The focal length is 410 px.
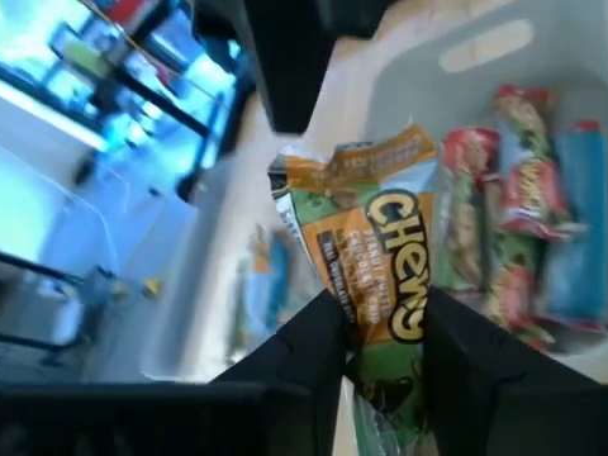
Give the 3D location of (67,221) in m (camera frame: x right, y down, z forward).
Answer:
(-2.519, -0.073, 4.609)

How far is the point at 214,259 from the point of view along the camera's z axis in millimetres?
487

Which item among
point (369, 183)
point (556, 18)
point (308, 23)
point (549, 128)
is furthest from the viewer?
point (549, 128)

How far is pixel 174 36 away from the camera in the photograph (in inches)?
128.57

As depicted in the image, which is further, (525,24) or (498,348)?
(525,24)

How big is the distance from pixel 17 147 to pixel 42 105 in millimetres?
483

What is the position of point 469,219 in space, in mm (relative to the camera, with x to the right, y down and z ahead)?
(100, -5, 239)

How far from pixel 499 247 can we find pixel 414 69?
0.14m

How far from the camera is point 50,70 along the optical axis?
13.383 feet

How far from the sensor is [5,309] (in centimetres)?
346.2

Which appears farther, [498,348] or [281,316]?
[281,316]

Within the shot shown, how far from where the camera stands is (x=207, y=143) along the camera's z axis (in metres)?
3.04

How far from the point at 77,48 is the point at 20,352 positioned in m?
2.04

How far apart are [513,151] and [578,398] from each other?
0.22 m

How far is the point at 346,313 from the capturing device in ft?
0.29

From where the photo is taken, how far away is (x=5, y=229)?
413.1 centimetres

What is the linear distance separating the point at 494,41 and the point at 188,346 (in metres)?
0.39

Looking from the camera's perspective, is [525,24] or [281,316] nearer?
[525,24]

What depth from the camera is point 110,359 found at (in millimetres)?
2587

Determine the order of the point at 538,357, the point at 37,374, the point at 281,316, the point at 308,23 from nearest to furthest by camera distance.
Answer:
the point at 538,357 < the point at 308,23 < the point at 281,316 < the point at 37,374

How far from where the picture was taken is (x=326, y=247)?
9.2 cm

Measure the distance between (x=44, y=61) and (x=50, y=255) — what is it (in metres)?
1.89

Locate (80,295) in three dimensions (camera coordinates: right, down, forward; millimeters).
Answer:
(-1587, 485, 3055)
